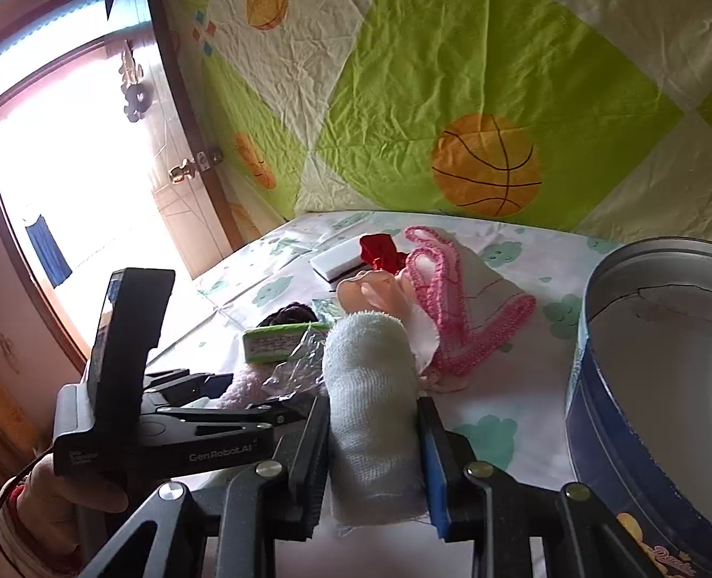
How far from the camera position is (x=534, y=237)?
14.27 inches

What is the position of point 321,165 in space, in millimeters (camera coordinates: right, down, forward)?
(-63, -227, 570)

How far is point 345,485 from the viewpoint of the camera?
0.09m

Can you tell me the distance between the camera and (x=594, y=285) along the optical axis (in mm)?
179

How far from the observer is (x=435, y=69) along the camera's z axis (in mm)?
322

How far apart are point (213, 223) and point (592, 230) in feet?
3.08

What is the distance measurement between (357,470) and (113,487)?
130mm

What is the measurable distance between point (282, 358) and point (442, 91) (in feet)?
1.12

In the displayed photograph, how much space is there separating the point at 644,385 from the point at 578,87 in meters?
0.28

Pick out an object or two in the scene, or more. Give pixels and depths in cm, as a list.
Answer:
- round blue tin (614, 467): 9.1 cm
- rolled white towel (368, 382): 10.7 cm

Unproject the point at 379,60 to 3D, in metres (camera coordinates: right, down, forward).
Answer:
(0.027, -0.305, 0.360)

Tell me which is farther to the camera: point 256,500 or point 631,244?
point 631,244

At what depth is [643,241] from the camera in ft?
0.60

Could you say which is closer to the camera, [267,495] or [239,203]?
[267,495]

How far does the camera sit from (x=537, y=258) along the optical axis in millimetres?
327

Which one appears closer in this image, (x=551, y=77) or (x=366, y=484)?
(x=366, y=484)

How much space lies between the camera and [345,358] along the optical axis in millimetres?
115

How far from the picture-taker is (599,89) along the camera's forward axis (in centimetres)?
21.0
